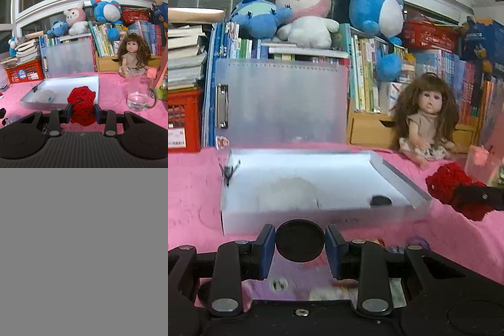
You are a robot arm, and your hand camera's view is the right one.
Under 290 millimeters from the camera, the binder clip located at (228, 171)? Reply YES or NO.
NO
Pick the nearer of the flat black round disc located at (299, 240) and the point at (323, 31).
the flat black round disc located at (299, 240)
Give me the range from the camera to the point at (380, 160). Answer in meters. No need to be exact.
0.52 meters
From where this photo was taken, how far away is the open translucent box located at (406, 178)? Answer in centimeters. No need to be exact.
44 centimeters
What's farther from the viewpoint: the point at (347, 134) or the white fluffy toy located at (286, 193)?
the point at (347, 134)
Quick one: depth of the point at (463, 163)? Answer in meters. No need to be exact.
0.66 meters
